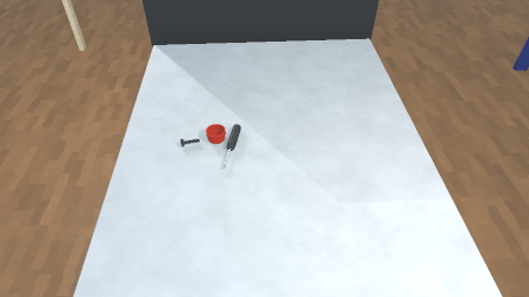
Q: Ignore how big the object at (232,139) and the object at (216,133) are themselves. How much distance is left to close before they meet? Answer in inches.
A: 0.4
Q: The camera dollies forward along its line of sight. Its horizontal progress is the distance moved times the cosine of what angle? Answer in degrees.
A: 43
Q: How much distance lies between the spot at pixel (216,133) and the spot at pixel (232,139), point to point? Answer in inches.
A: 2.2
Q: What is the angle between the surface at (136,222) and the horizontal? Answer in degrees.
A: 0
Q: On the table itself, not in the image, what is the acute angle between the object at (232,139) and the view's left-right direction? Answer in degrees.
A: 81
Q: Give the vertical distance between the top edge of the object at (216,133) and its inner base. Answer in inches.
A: 0.8
